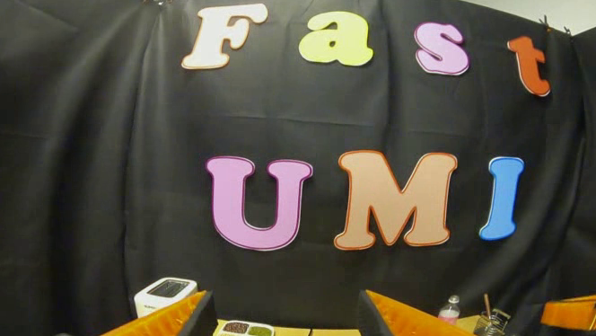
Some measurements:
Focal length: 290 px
Operator: Say how far the surface at [262, 173] is from the surface at [312, 7]. Reply in plain English.
Robot: Best guess: 643 millimeters.
Operator: please estimate depth for the surface at [186, 322]
Reply in plain English.
Robot: Roughly 105 millimeters from the viewpoint.
Operator: Which lies at a shorter distance from the camera: the surface at [88, 287] or the surface at [133, 20]? Reply in plain English.
Robot: The closer one is the surface at [88, 287].
Operator: What depth would a depth sensor at the camera report for the surface at [262, 173]? Reply in plain English.
Robot: Its depth is about 729 millimeters.
Operator: So how far away from us is the surface at [223, 185] in this picture? Reply in plain English.
Robot: Maybe 729 millimeters.
Operator: So how far away from us is the surface at [312, 7] in this picture? Reply in plain English.
Robot: 815 millimeters, roughly.
Operator: If I'm looking through this camera, how far away is the surface at [315, 54]? Reply in plain English.
Robot: 775 millimeters or so.
Operator: Estimate the distance that separates the surface at [315, 54] and the surface at [133, 20]. Reply in plain English.
Robot: That's roughly 677 millimeters.
